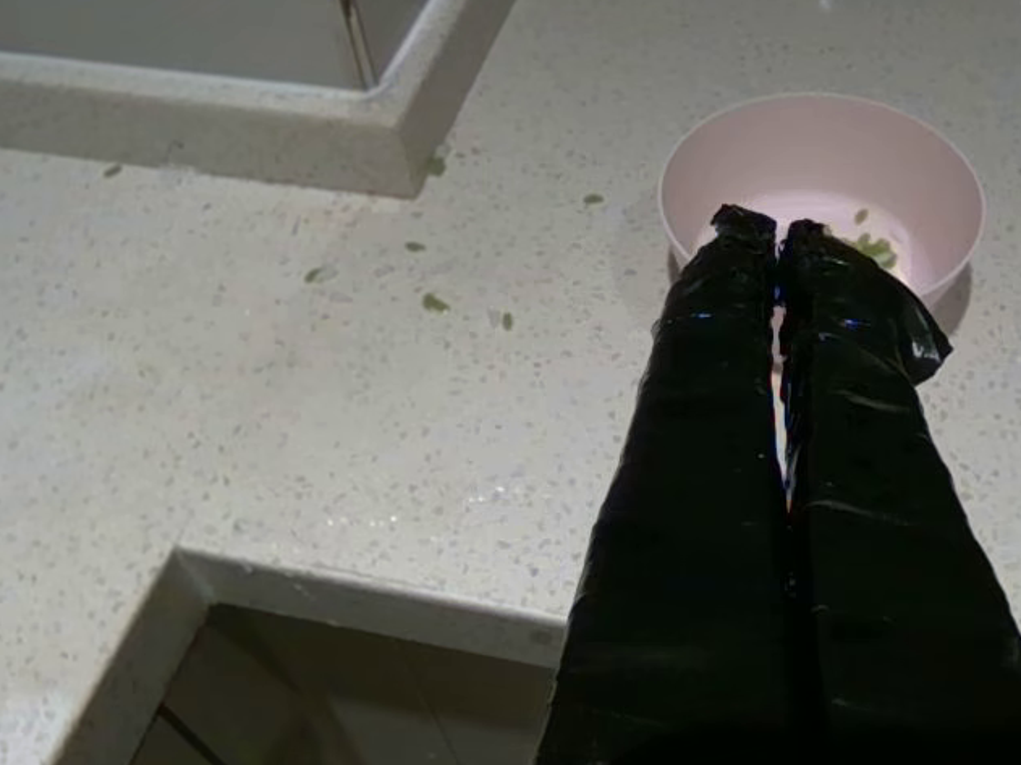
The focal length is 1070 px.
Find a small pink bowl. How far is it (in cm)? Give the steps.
Location: (803, 156)
Edges: (666, 163), (983, 218)
Span in the image = sqrt((983 - 666)^2 + (218 - 163)^2) = 322 px
Physical span ≈ 12.0 cm
Distance = focal length * physical span / span in the image = 1070 * 12.0 / 322 = 39.9 cm
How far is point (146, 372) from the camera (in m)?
0.39
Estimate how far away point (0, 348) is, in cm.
40.2
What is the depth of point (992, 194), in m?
0.45
